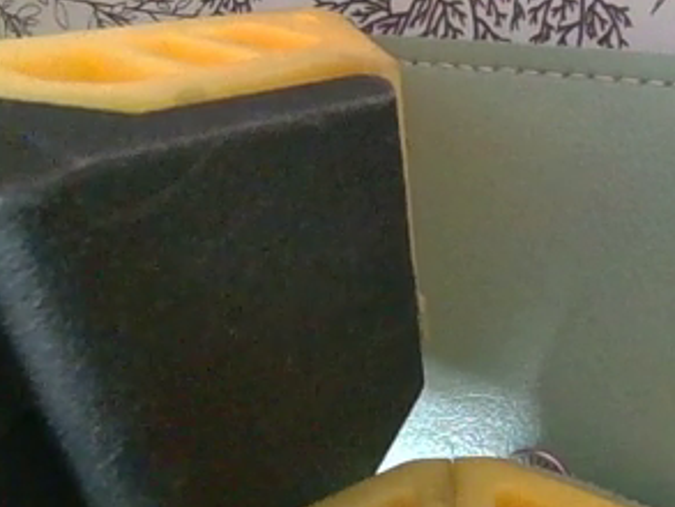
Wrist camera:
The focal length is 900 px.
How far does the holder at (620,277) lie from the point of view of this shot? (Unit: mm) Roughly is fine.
94mm

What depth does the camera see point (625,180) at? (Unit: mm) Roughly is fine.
92mm

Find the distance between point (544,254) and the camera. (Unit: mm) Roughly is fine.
97mm

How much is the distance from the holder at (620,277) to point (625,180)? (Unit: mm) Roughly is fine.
10mm

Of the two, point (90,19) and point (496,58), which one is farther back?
point (90,19)

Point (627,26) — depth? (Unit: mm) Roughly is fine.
106mm

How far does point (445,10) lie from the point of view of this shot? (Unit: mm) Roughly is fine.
119mm

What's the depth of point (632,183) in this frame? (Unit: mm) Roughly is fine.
92mm

